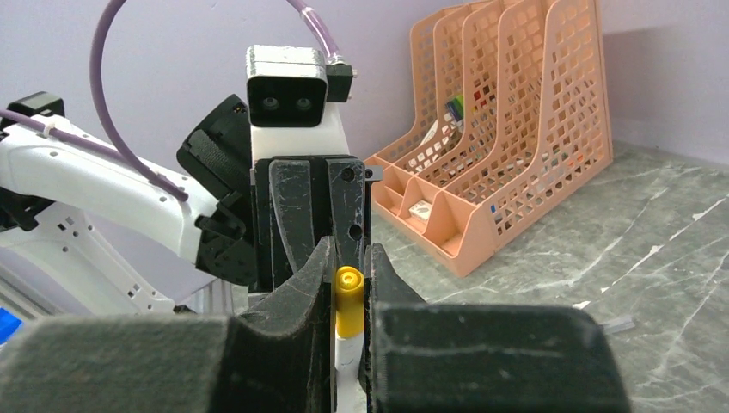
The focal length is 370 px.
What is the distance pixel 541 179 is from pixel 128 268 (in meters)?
0.566

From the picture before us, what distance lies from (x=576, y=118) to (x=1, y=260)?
3.008 feet

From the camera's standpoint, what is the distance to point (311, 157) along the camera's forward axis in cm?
20.6

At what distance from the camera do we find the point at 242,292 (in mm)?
724

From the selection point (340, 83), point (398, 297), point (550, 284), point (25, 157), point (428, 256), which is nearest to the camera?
point (398, 297)

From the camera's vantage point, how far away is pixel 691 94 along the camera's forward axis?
1.637ft

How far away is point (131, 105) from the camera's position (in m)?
0.631

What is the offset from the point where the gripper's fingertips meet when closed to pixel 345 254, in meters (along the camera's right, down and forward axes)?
(-0.008, 0.007, 0.045)

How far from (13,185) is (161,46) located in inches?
15.77

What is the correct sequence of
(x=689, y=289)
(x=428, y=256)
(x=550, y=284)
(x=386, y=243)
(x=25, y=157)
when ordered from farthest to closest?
(x=386, y=243) > (x=428, y=256) > (x=550, y=284) > (x=689, y=289) > (x=25, y=157)

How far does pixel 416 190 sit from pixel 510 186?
15.5 cm

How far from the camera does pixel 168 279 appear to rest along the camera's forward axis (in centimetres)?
76.7

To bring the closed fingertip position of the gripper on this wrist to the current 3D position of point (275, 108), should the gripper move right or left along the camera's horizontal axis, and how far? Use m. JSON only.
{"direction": "left", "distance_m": 0.047}

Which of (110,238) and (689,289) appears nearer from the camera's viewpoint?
(689,289)

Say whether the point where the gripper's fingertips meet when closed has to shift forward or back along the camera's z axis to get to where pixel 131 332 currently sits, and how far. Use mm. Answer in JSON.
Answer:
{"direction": "back", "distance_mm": 115}

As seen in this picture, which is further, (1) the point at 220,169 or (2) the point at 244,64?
(2) the point at 244,64

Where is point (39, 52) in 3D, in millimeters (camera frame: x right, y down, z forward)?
(-502, -231, 558)

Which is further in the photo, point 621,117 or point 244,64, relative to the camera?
point 244,64

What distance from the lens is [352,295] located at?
0.383 ft

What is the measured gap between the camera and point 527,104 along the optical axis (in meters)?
0.612

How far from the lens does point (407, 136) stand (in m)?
0.770

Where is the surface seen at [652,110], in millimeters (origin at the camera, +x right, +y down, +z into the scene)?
(427, -143, 559)

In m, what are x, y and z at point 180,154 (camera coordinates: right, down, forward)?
(-0.140, -0.037, 0.272)

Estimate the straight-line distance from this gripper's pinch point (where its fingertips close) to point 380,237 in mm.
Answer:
520

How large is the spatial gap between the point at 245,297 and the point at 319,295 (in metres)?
0.669

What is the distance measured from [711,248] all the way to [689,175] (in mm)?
132

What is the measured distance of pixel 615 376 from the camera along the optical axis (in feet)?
0.103
